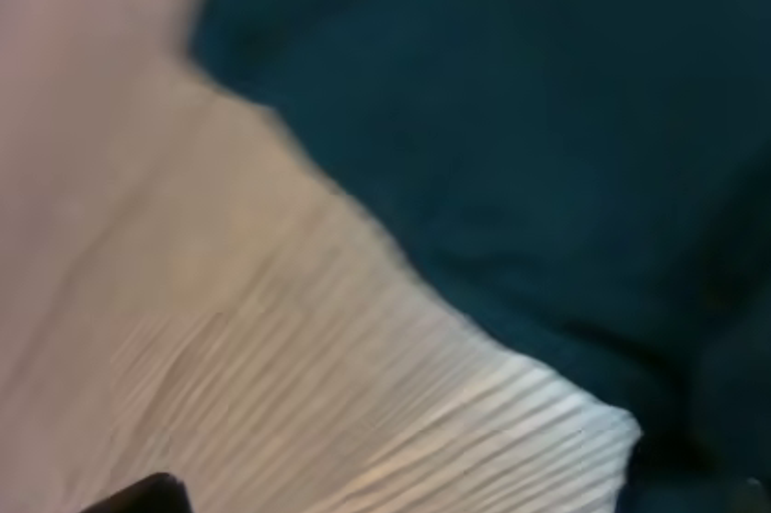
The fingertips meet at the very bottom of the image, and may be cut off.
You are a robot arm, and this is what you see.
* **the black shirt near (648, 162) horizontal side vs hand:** Right.
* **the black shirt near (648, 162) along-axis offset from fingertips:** 14.0 cm.
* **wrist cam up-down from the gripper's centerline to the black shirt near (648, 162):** Up by 2.4 cm.
